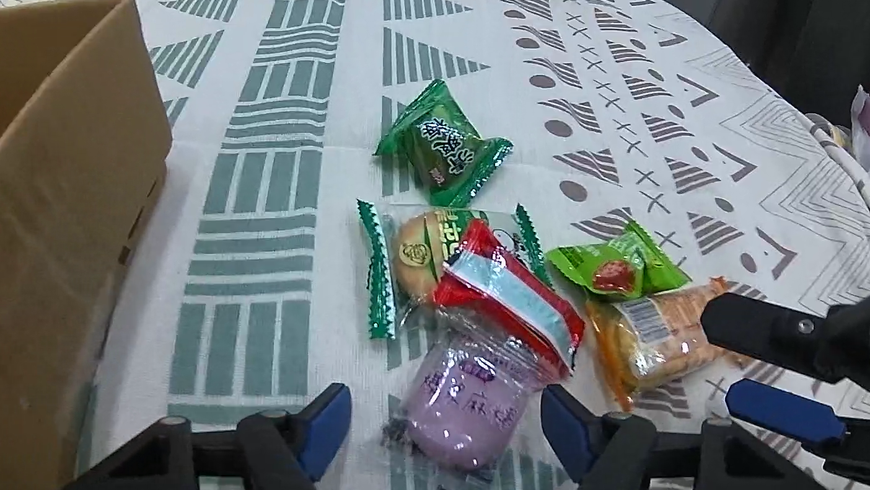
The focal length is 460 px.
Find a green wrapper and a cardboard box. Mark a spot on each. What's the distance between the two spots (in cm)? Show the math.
Green wrapper: pixel (434, 136), depth ~ 20.3 cm
Cardboard box: pixel (62, 141), depth ~ 9.3 cm
Offset in the image plane ~ 10.8 cm
Depth offset = 20.3 - 9.3 = 11.0 cm
Straight-line distance = sqrt(offset in the image plane**2 + depth offset**2) = sqrt(10.8**2 + 11.0**2) = 15.4 cm
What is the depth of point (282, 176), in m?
0.20
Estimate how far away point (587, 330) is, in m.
0.20
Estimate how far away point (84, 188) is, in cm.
10.9
